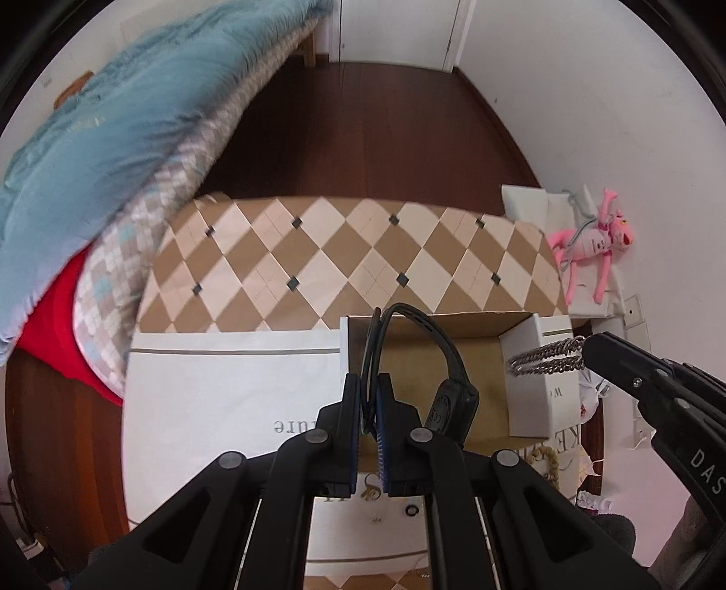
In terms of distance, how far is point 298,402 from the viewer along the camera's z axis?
25.5cm

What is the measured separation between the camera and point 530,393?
8.85 inches

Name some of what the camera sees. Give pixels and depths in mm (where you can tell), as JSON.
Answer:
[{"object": "white door", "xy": [395, 27]}, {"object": "small black ring", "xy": [410, 511]}, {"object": "pink plush toy", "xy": [594, 248], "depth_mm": 579}, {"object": "dark brown wooden floor", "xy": [376, 122], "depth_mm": 1133}, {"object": "pale blue fluffy blanket", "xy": [113, 136]}, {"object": "silver metal chain", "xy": [540, 361]}]

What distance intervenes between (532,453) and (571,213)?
81.2 centimetres

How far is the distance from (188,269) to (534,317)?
391mm

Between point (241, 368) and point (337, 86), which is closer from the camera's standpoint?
point (241, 368)

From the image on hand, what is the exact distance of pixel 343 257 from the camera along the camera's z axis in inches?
12.39

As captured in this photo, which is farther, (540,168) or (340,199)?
(540,168)

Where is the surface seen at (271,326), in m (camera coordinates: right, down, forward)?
(-0.098, 0.019, 0.280)

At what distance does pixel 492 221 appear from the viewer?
35.2 cm

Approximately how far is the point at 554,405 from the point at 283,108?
5.304ft

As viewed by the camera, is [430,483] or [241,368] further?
[241,368]

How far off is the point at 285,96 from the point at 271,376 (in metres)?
1.636

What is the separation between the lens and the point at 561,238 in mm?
652

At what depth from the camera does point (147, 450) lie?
21.3cm

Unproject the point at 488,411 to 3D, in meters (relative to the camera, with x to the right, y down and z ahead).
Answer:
(0.131, 0.109, 0.260)

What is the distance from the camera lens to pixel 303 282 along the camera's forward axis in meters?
0.300

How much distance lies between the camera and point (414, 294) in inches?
11.96
